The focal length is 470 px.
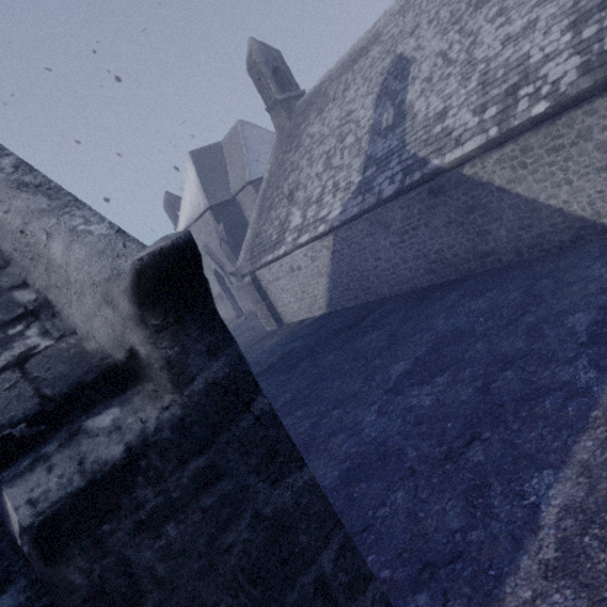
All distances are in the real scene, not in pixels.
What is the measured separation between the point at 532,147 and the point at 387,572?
27.5ft

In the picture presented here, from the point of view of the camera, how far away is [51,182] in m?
3.59

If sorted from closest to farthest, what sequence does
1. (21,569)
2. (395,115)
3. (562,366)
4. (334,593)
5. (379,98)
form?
1. (21,569)
2. (334,593)
3. (562,366)
4. (395,115)
5. (379,98)

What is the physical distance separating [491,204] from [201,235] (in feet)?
83.1

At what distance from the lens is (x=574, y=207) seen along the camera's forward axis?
8968mm

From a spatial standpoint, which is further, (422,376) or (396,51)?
(396,51)

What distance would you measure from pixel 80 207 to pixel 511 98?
9.23 metres

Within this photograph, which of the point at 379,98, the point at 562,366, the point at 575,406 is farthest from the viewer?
the point at 379,98

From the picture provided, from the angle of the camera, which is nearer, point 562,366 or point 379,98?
point 562,366

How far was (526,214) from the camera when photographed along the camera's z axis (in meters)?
9.88

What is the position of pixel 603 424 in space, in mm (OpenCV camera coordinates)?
(2926, 1168, 4309)

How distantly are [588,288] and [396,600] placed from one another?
568cm

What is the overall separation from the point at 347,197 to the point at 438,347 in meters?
7.71

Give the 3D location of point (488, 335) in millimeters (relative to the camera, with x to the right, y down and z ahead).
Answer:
(3206, 534, 7739)

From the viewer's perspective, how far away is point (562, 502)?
382 centimetres

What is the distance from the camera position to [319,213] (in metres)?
16.4

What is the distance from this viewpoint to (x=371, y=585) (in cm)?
297

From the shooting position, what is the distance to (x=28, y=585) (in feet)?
8.24

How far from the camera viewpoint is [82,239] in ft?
9.90

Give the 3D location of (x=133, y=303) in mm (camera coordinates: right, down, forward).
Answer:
(-829, -14, 2463)

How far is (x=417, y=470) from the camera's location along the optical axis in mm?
5451

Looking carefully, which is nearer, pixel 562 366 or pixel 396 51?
pixel 562 366

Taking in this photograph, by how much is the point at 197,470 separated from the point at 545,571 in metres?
2.69
